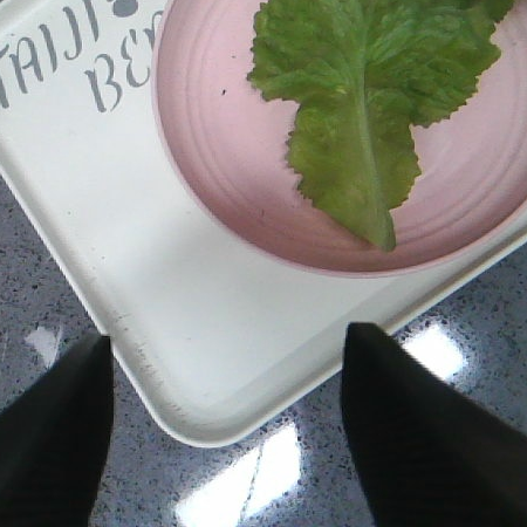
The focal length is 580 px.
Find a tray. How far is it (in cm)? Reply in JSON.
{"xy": [226, 333], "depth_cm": 29.3}
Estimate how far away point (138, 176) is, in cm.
31.4
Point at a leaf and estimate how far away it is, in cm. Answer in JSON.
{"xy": [380, 49], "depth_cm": 28.4}
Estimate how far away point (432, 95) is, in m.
0.287
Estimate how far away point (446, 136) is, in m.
0.291
